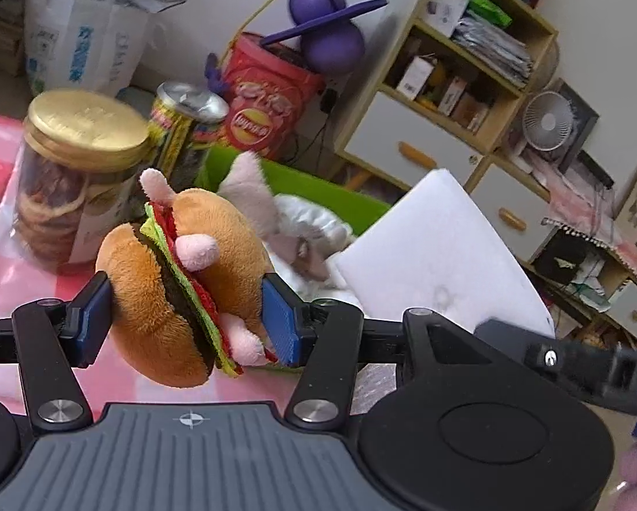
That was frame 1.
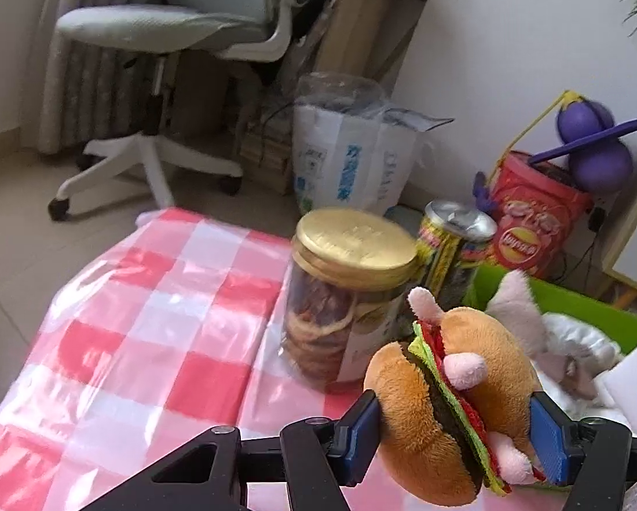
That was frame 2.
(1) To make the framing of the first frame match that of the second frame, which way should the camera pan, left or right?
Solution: left
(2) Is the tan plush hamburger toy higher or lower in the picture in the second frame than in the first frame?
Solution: lower
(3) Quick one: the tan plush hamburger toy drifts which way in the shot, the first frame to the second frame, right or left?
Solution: right
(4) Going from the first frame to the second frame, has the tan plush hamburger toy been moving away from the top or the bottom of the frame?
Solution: the top
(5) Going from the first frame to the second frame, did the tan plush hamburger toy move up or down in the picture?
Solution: down
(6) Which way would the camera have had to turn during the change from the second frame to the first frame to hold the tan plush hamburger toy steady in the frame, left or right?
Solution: left
